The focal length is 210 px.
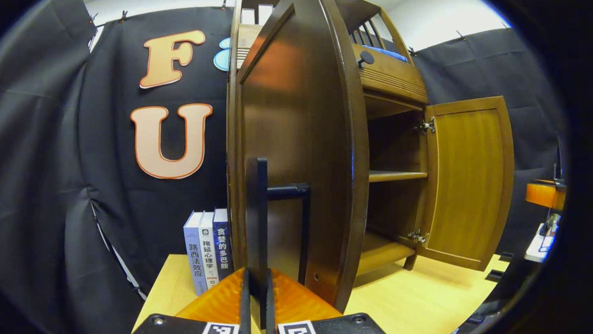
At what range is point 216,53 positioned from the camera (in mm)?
637

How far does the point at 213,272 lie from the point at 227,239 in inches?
4.88

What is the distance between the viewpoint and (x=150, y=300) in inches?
12.46

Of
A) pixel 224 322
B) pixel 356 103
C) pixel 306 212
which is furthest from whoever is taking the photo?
pixel 306 212

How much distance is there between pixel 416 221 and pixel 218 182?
27.73 inches

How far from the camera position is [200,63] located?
0.62m

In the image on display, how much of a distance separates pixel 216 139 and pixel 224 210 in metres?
0.30

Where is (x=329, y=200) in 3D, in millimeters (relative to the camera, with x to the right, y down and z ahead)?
(22, 24, 130)

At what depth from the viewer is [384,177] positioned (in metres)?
0.46

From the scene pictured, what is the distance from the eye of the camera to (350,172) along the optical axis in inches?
4.55

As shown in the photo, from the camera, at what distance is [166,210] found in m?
0.65

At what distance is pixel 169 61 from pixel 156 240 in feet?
2.75

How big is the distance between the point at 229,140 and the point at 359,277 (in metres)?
0.62

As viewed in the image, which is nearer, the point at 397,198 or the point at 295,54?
the point at 295,54

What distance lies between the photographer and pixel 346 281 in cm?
11.5

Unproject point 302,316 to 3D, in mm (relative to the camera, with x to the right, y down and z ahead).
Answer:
(7, 78, 72)

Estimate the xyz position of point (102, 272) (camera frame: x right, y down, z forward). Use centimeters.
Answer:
(-72.5, 48.3, 41.7)

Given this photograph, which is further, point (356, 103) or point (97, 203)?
point (97, 203)

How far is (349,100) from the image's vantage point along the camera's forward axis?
0.384ft

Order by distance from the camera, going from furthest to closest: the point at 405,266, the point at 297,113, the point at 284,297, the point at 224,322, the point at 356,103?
the point at 405,266
the point at 297,113
the point at 356,103
the point at 284,297
the point at 224,322

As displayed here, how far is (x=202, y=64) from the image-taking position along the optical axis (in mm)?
623

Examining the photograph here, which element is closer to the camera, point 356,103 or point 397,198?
point 356,103

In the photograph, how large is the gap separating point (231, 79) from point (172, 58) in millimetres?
522
